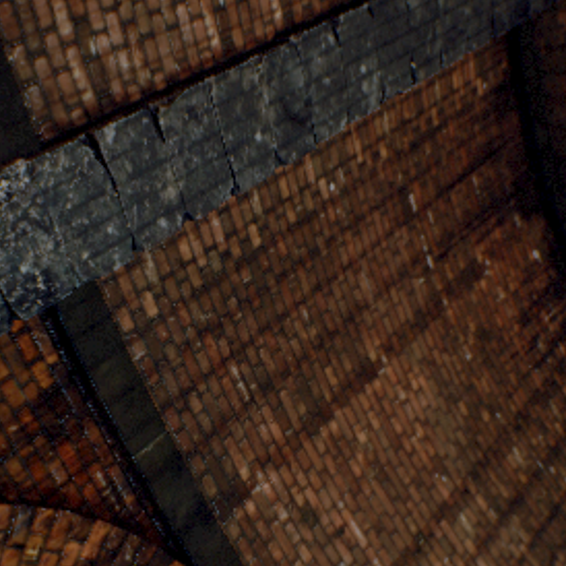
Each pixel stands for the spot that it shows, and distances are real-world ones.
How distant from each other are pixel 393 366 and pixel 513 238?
2.09m

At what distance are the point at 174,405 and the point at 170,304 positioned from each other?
621 mm

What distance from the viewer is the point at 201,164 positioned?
3.74 meters

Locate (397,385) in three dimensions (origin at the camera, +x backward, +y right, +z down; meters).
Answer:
(-5.30, 0.89, 0.84)

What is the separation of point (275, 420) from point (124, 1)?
2683 mm

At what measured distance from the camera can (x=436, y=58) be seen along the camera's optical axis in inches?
208

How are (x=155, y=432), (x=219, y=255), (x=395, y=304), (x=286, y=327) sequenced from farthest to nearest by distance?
1. (x=395, y=304)
2. (x=286, y=327)
3. (x=219, y=255)
4. (x=155, y=432)

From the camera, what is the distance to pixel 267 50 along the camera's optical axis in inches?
159

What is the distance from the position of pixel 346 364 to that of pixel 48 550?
8.32 ft

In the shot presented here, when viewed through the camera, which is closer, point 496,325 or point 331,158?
point 331,158

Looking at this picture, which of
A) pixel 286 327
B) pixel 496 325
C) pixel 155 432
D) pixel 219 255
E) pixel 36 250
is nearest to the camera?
pixel 36 250

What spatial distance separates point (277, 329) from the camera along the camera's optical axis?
4.54 m

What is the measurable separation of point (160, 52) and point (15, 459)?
2291 millimetres

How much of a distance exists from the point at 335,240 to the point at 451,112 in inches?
70.2

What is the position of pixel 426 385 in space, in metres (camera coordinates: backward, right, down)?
(-5.51, 1.16, 0.87)

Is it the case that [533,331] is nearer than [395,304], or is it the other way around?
[395,304]

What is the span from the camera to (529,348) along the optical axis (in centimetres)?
644

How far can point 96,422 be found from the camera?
3.58m

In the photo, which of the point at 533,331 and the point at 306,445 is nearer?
the point at 306,445

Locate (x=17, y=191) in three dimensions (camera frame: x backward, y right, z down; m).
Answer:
(-2.96, -1.21, -0.41)

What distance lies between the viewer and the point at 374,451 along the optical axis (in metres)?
5.04

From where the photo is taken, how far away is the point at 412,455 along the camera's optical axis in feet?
17.3

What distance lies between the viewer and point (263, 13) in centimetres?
417
